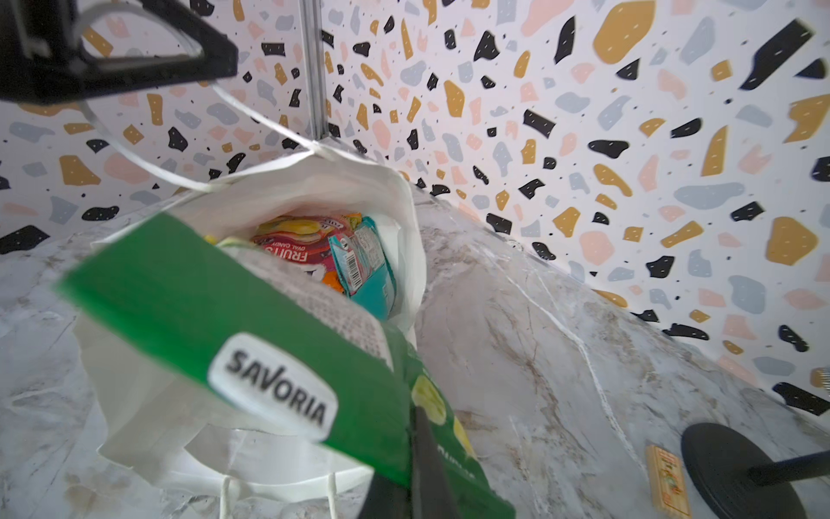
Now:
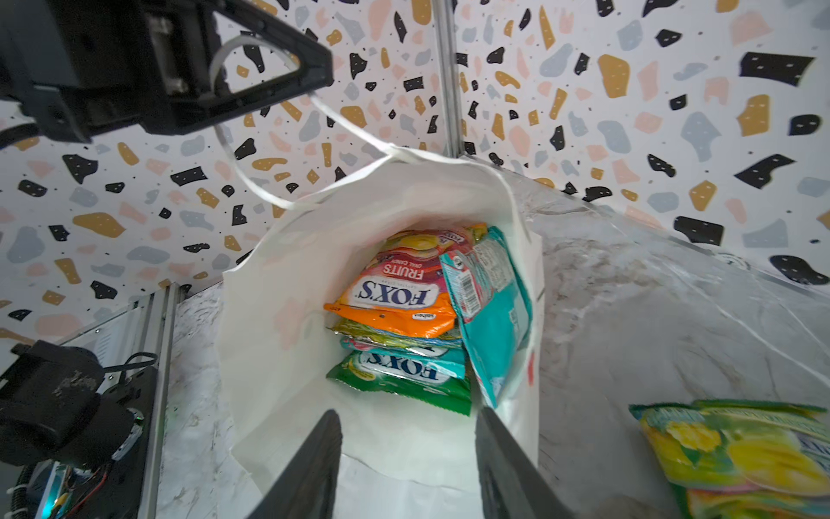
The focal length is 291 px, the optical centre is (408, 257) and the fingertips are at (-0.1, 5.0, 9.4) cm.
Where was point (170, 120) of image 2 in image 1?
[28, 88]
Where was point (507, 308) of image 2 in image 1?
[381, 284]
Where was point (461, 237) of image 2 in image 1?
[340, 223]
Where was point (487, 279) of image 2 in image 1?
[366, 259]
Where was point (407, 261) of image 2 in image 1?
[290, 244]
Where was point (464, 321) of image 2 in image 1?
[350, 294]
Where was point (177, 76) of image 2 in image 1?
[39, 36]
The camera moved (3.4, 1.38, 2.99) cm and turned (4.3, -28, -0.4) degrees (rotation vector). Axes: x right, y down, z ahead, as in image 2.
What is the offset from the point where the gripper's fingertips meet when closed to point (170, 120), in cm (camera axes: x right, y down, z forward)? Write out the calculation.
In image 1: (28, 88)
Lens distortion: small
Corrected for the turn = (28, 88) rotated by (-4.3, 28, 0.4) degrees = (281, 164)
Disparity in x = 281 − 170 = 111 px
Pixels from centre = 281 − 408 = -127 px
Depth = (focal length × move right − pixels from centre × move ahead) ÷ disparity = (291 × 3.4 − (-127) × 2.99) ÷ 111 = (989.4 − (-379.73)) ÷ 111 = 1369.13 ÷ 111 = 12.3 cm
Right of the camera ≈ -10.1 cm
Down from the camera ≈ -5.4 cm
Offset = (right, down, depth) − fingertips = (-10.1, -5.4, 12.3) − (-0.1, 5.0, 9.4) = (-10.0, -10.4, 2.9) cm
Between the fingers? no
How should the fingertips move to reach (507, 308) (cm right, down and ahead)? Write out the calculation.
In image 1: (381, 284)
Lens distortion: small
Corrected for the turn = (381, 284) rotated by (-4.3, 28, 0.4) degrees = (530, 310)
Disparity in x = 530 − 507 = 23 px
Pixels from centre = 530 − 408 = 122 px
Depth = (focal length × move right − pixels from centre × move ahead) ÷ disparity = (291 × 3.4 − 122 × 2.99) ÷ 23 = (989.4 − 364.78) ÷ 23 = 624.62 ÷ 23 = 27.2 cm
Right of the camera ≈ 9.2 cm
Down from the camera ≈ 4.4 cm
Offset = (right, down, depth) − fingertips = (9.2, 4.4, 27.2) − (-0.1, 5.0, 9.4) = (9.3, -0.6, 17.8) cm
Between the fingers? no
